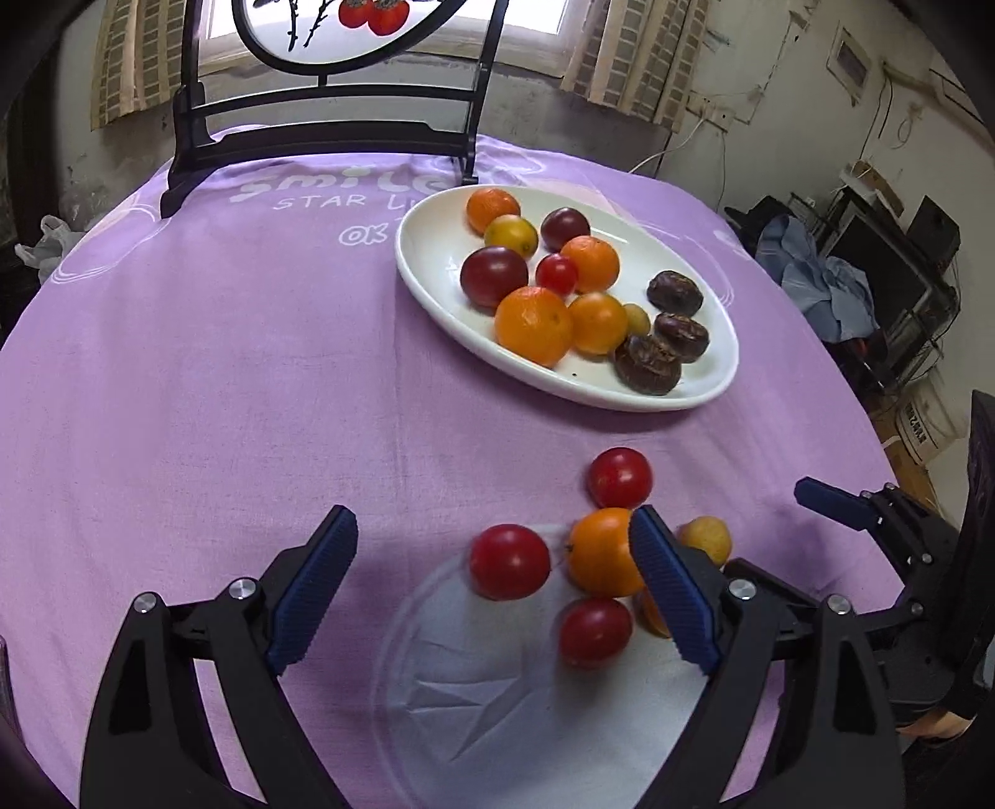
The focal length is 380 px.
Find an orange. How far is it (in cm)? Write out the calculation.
Pixel: (533, 327)
Endpoints: (498, 305), (571, 341)
Apparent size = sqrt((571 - 498)^2 + (341 - 305)^2) = 81 px
Real size ≈ 4.2 cm
Depth = focal length * real size / apparent size = 380 * 4.2 / 81 = 19.7 cm
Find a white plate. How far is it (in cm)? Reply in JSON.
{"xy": [433, 243], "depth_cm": 25.4}
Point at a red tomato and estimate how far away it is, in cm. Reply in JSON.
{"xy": [620, 476], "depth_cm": 16.1}
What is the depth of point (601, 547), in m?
0.131
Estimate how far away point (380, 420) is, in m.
0.176
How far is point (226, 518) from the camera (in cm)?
13.0
